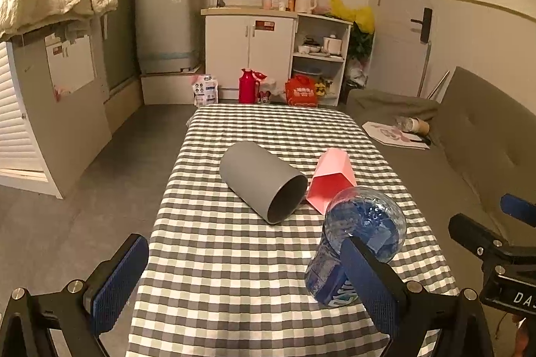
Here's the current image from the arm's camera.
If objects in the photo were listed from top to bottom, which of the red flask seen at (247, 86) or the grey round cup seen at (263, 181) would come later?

the grey round cup

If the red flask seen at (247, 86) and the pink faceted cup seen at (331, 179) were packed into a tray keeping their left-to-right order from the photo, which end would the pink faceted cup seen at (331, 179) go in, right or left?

right

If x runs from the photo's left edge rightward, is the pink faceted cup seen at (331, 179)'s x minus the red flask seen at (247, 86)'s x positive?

yes

